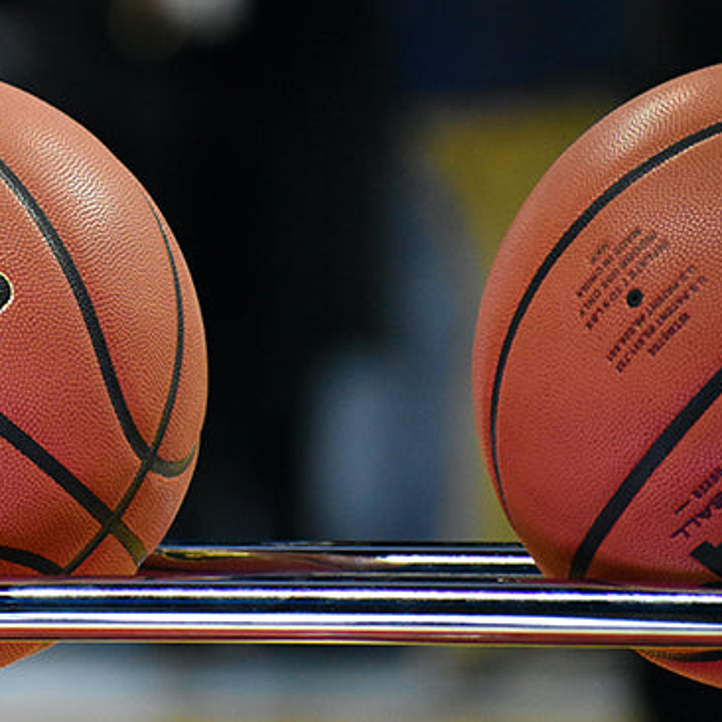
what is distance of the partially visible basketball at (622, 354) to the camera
73.5 cm
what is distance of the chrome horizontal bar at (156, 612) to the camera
69.1 cm
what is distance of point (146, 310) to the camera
80.4 cm
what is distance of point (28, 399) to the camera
76.4 cm
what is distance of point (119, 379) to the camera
78.6 cm
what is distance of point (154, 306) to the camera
81.0 cm
